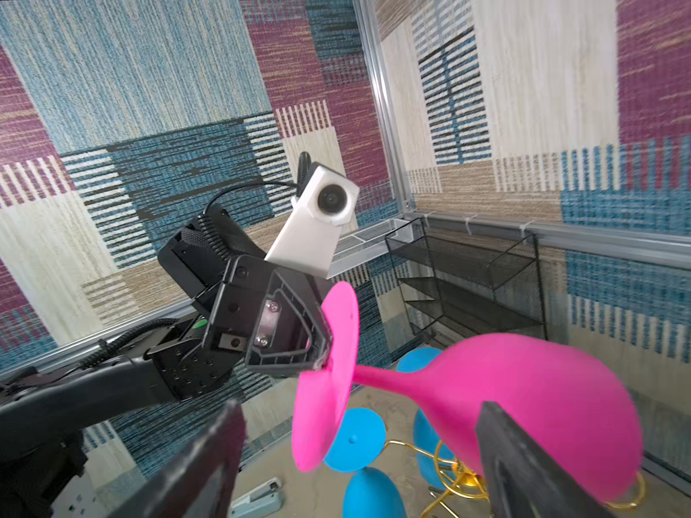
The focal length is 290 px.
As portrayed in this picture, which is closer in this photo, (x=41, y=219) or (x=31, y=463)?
(x=31, y=463)

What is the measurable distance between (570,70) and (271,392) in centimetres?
87.8

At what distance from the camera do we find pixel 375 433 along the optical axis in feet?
1.058

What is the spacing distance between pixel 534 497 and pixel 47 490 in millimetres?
489

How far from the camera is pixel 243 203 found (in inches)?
27.07

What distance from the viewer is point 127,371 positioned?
0.878ft

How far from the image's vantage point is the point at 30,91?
0.517 m

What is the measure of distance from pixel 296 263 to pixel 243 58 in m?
0.608

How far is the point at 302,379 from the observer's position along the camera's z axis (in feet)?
0.609

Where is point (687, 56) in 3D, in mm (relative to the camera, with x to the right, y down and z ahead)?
(372, -206, 295)

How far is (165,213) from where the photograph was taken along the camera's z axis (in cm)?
62.8

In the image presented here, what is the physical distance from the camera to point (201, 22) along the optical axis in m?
0.596

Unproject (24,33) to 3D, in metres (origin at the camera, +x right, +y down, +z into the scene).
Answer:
(-0.523, -0.346, 0.503)

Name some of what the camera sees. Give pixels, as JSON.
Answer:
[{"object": "pink bowl", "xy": [534, 394]}]

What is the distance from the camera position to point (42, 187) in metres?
0.545

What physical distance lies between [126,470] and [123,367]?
24.31 inches

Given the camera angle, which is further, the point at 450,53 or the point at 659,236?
the point at 450,53

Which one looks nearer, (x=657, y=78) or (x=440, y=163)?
(x=657, y=78)
